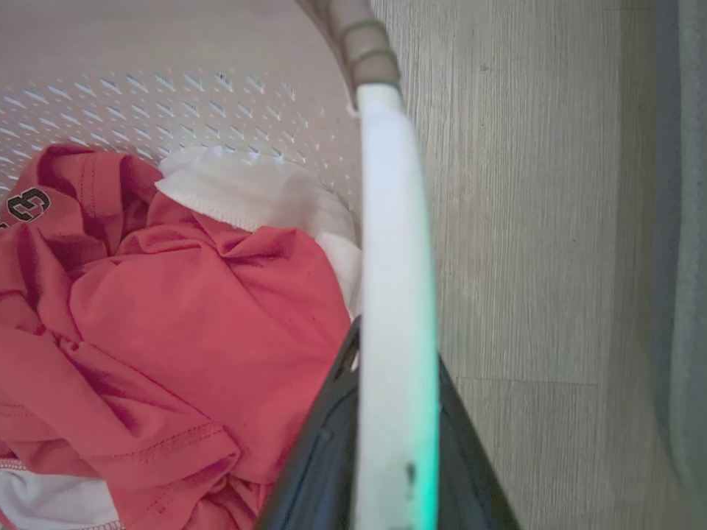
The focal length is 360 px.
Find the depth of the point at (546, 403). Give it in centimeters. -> 26.6
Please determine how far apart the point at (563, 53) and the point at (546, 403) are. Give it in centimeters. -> 27.7
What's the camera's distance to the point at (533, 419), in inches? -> 10.5
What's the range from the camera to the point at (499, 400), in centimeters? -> 27.5
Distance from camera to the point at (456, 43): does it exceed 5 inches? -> Yes.
